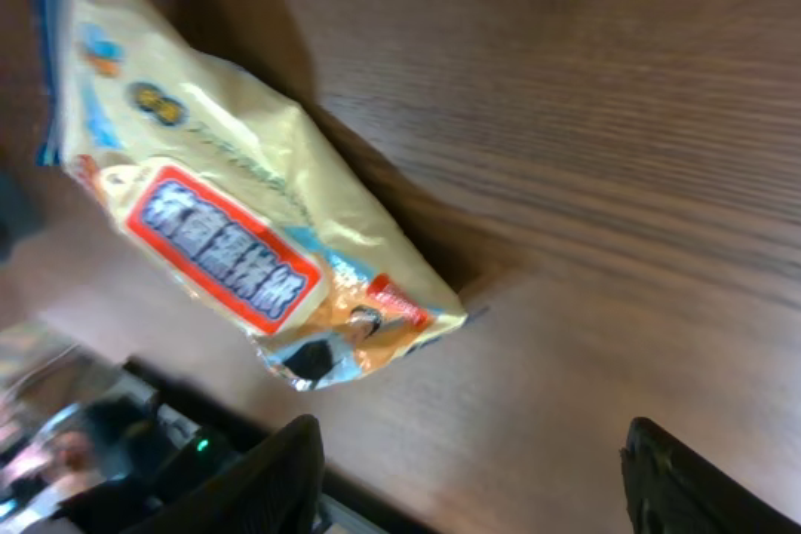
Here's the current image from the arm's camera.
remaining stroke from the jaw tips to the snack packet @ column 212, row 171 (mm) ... 138
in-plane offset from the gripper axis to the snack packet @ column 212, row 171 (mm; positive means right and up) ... (-115, +21)
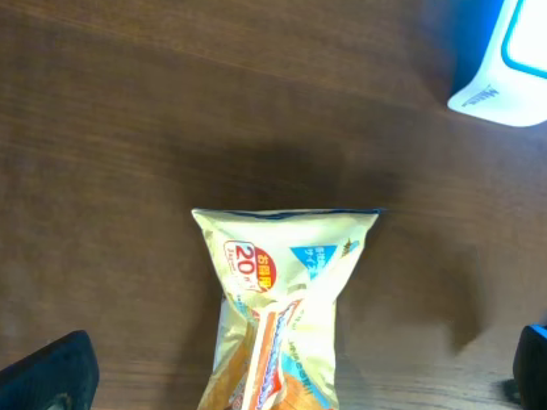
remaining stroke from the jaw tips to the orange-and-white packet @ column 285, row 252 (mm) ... 157
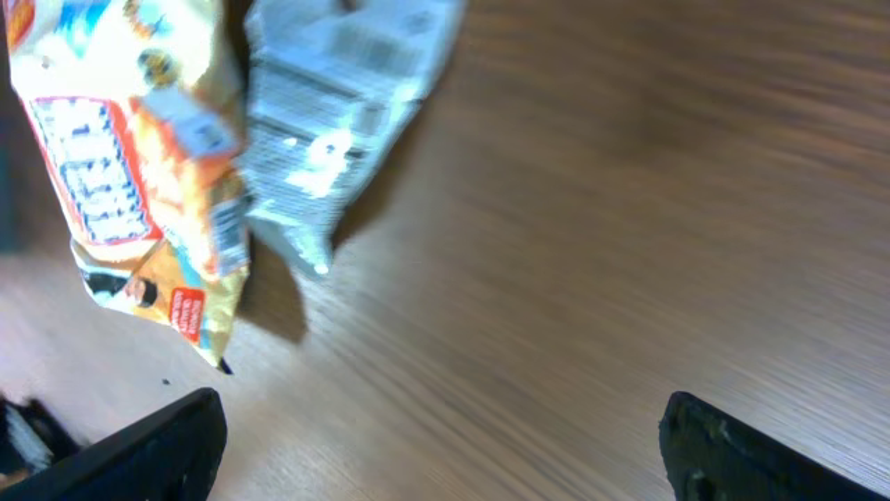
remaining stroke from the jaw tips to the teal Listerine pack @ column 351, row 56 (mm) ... 112
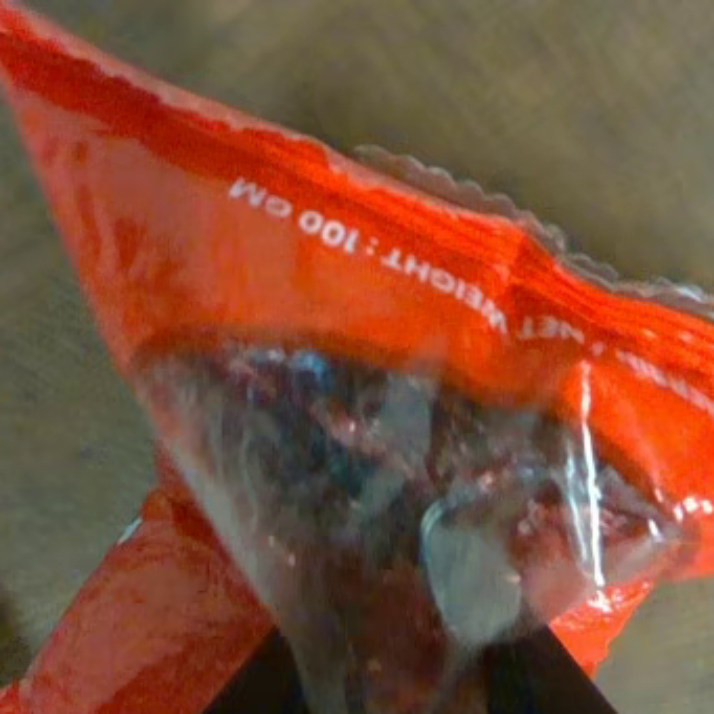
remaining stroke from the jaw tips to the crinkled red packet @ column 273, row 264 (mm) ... 25
